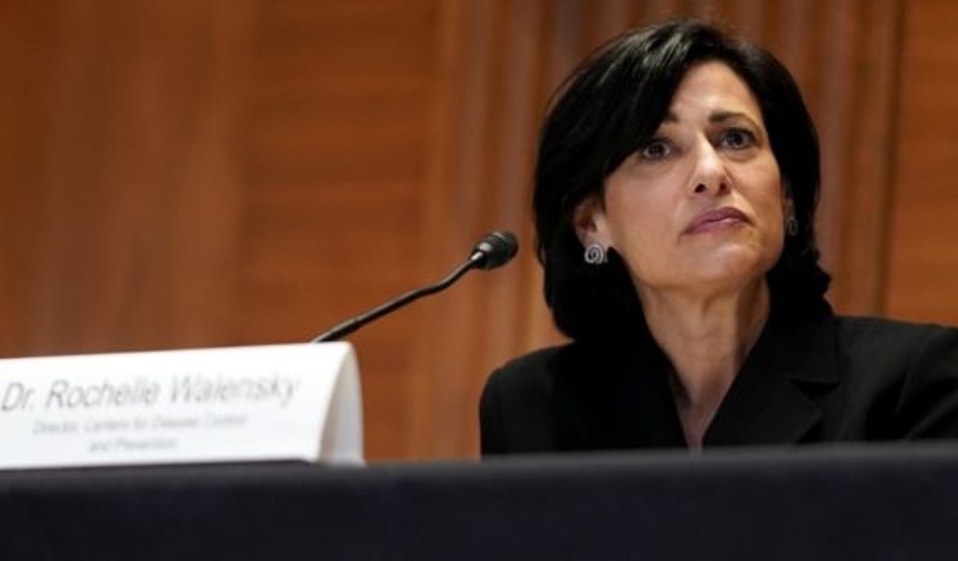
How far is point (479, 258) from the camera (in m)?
4.219
